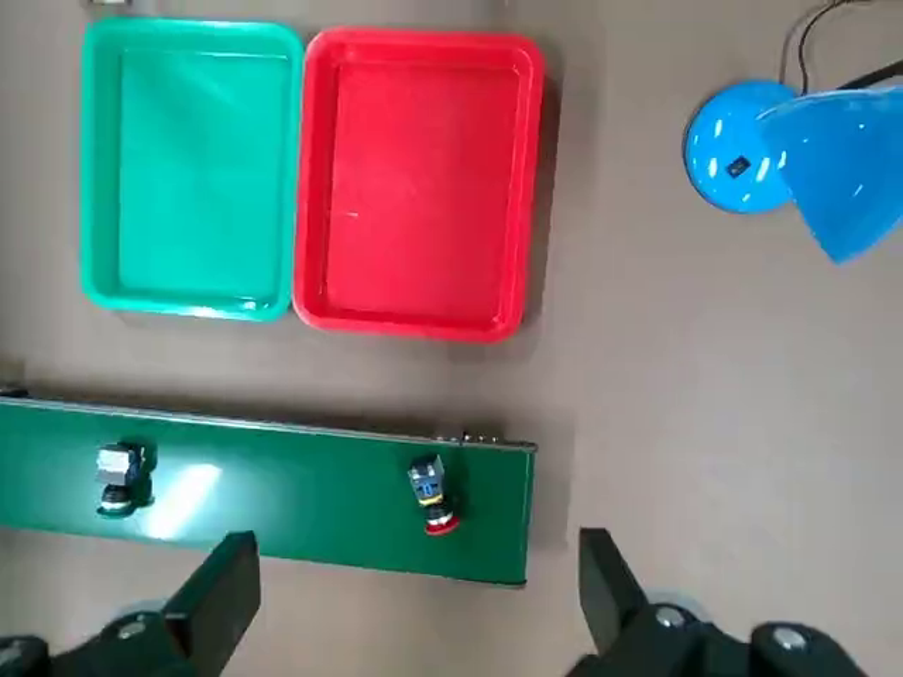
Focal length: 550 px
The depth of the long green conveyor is 61cm.
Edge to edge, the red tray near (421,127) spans 26cm.
